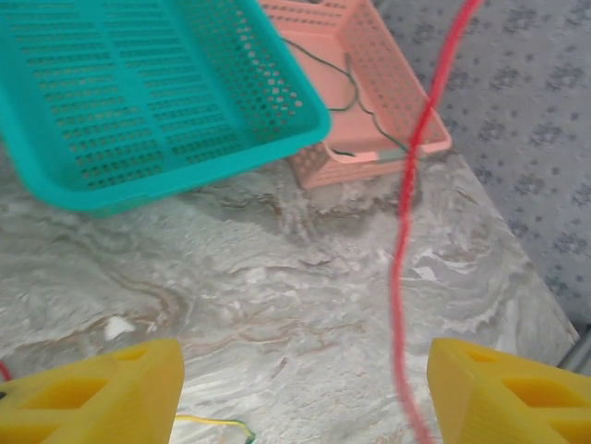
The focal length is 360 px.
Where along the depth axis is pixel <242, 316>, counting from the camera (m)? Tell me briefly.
The camera is 0.35 m from pixel <242, 316>.
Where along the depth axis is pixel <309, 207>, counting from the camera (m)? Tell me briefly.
The camera is 0.44 m from pixel <309, 207>.
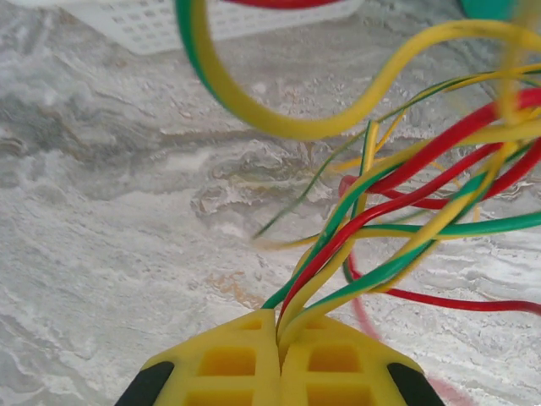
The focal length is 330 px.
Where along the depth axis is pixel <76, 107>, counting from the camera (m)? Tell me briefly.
The camera is 0.27 m from pixel <76, 107>.
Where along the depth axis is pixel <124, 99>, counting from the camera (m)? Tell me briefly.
The camera is 0.27 m from pixel <124, 99>.
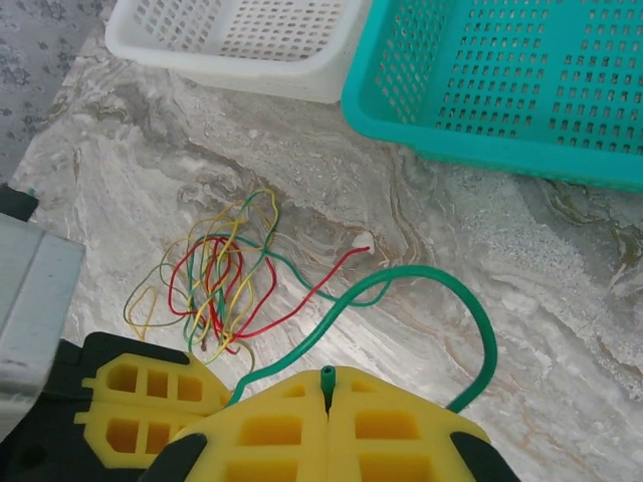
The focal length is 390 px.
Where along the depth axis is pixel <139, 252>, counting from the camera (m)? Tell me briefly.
The camera is 0.44 m from pixel <139, 252>.
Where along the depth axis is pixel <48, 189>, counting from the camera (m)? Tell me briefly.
The camera is 0.52 m from pixel <48, 189>.
